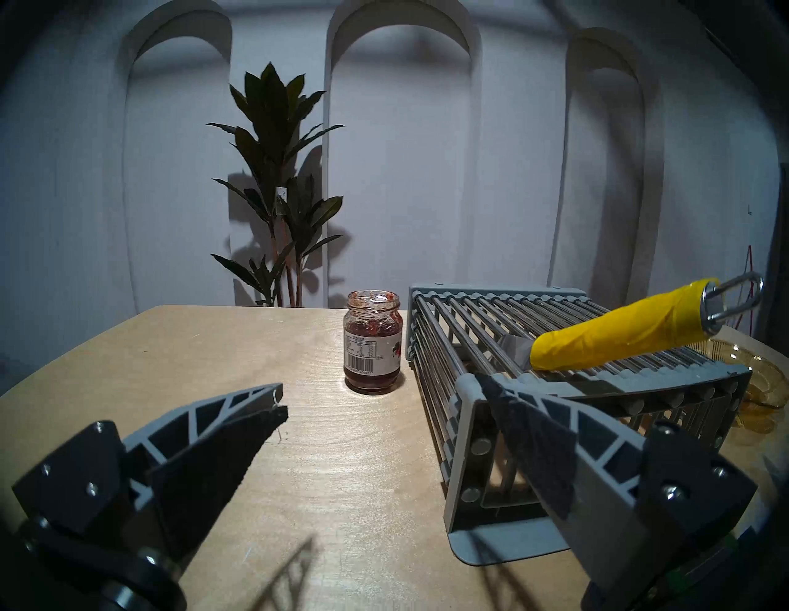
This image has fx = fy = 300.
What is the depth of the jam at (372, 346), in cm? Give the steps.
Actual span ≈ 10.0 cm
Opposite edges: (372, 392), (373, 290)
Span in the image = √((373 - 372)² + (392 - 290)²) = 102 px
Distance from the camera = focal length · actual span / span in the image = 300 · 10.0 / 102 = 29.4 cm
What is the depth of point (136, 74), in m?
1.383
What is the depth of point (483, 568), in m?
0.129
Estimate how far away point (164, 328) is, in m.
0.412
